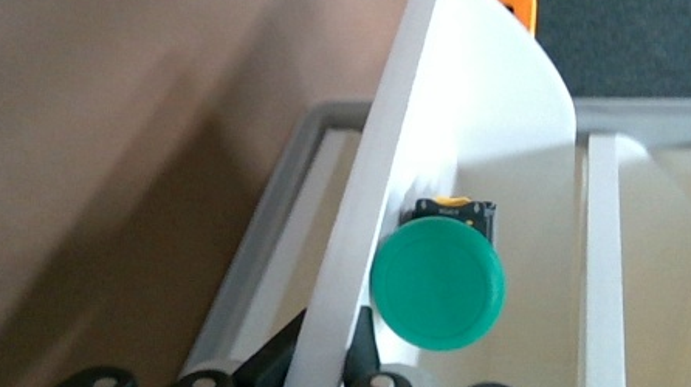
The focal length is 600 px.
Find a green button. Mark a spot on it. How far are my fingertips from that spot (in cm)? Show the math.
Where the fingertips would meet: at (329, 358), depth: about 16.4 cm
Green button: at (436, 276), depth: about 17.0 cm
Ahead = object depth - fingertip depth = 17.0 - 16.4 = 0.6 cm
Right of the fingertips: about 3.0 cm
Down from the fingertips: about -2.1 cm
Total distance = sqrt(ahead^2 + right^2 + down^2) = sqrt(0.6^2 + 3.0^2 + (-2.1)^2) = 3.7 cm
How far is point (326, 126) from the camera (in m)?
0.323
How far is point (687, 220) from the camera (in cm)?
30.4
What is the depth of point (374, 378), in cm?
11.9
